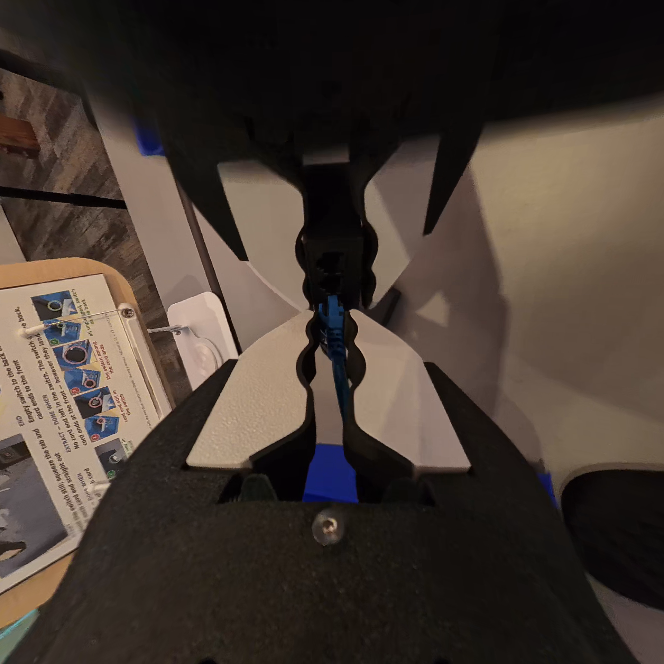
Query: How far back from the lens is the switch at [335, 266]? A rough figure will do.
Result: 0.12m from the camera.
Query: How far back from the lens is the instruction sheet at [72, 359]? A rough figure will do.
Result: 0.31m from the camera.
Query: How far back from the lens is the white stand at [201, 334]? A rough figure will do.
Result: 0.49m from the camera.
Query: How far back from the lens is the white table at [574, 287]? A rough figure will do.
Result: 0.23m from the camera.
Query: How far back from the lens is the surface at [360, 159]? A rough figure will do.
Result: 0.10m from the camera.
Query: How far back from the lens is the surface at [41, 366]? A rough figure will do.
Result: 0.29m from the camera.
